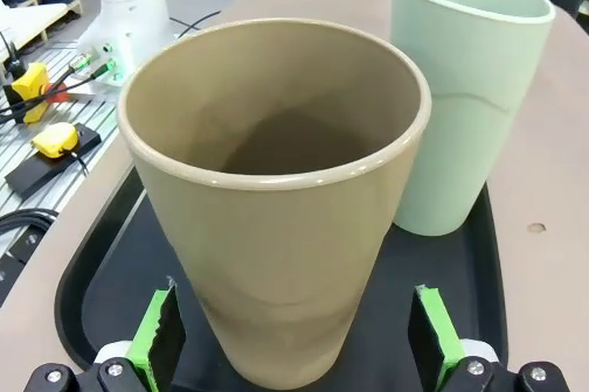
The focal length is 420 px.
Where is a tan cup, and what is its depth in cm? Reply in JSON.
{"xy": [277, 203], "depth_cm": 8.7}
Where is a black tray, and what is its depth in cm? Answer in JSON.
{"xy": [476, 260], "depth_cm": 25.1}
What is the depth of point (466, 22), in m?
0.160
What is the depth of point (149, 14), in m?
0.631
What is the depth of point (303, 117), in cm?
16.5
